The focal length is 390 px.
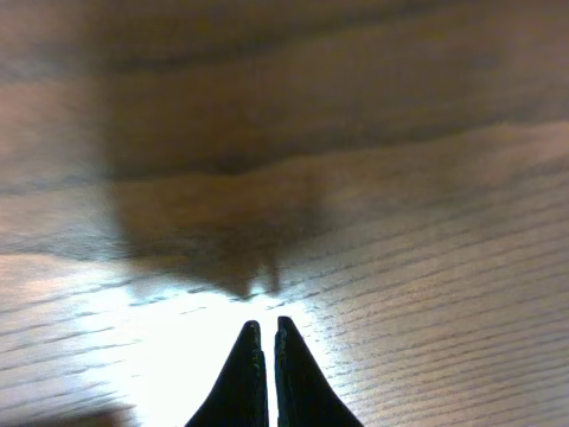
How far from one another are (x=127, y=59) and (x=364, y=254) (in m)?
0.077

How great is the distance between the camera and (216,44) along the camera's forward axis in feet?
0.278

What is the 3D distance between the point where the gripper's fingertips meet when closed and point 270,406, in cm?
3.4

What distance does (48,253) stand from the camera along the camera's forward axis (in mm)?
93

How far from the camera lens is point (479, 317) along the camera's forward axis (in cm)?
12.1

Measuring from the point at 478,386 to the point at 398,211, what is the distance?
7.1 centimetres

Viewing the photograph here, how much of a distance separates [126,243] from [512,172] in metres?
0.104

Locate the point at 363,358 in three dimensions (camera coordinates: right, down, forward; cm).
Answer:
(2.4, 4.4, 11.9)

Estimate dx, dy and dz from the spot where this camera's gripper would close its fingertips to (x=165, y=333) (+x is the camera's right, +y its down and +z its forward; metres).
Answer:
(-0.027, -0.001, 0.011)

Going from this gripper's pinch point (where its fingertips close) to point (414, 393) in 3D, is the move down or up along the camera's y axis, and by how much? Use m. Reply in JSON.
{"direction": "down", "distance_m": 0.024}

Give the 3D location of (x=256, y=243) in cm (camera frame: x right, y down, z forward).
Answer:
(-0.7, 0.8, 10.1)

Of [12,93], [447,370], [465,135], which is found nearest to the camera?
[12,93]

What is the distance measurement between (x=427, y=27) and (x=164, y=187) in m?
0.073

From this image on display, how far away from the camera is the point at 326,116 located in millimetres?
94

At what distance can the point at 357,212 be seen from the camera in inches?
4.07

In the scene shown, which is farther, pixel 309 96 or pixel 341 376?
pixel 341 376

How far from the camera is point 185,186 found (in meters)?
0.093

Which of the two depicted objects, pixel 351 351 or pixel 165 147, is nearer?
pixel 165 147

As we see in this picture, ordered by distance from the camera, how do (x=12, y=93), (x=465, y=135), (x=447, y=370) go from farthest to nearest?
(x=447, y=370) > (x=465, y=135) > (x=12, y=93)

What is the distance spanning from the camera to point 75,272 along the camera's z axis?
0.313ft

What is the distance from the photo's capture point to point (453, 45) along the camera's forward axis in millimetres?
94

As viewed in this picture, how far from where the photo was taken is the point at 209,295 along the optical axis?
104 millimetres

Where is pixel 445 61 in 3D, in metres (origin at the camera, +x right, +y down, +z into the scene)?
(0.039, -0.037, 0.095)

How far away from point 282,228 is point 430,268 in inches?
1.79

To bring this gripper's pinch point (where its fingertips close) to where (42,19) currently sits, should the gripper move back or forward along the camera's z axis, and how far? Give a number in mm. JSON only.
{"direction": "back", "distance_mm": 18}
